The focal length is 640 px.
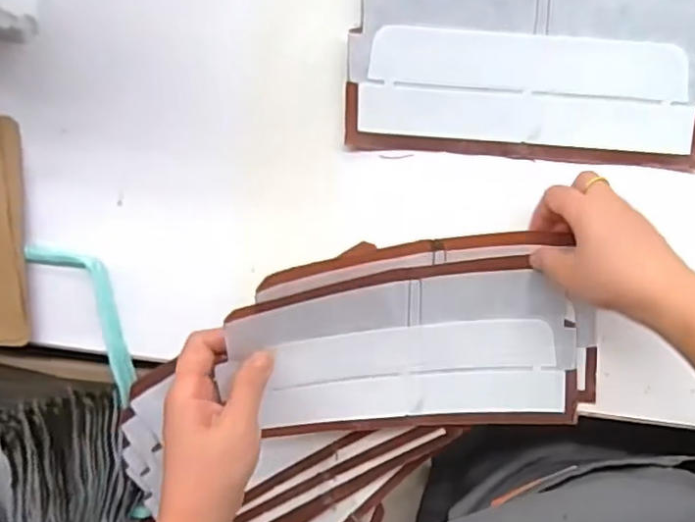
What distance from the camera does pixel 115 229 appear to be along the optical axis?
20.63 inches

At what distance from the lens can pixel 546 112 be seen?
0.433m

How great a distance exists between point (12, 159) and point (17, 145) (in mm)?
10

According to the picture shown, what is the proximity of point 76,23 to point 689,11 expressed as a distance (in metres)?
0.421

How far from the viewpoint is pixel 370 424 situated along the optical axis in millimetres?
471

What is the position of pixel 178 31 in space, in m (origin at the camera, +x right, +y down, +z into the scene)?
(-0.107, -0.156, 0.508)

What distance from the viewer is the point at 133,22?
0.514 meters

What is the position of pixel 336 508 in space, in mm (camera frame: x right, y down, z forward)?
(-5, 199, 507)

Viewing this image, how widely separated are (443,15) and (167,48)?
0.650ft

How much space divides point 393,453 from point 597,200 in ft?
0.821

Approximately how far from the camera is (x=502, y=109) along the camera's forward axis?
0.442 metres

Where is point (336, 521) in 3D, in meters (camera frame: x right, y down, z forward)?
(-0.005, 0.209, 0.505)

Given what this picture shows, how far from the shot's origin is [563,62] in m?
0.426

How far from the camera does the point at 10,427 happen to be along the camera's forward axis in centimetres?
43.7

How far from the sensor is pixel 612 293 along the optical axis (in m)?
0.341

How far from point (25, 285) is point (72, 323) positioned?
1.58 inches

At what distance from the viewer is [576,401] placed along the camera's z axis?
1.431ft

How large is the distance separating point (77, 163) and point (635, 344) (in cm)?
42.5
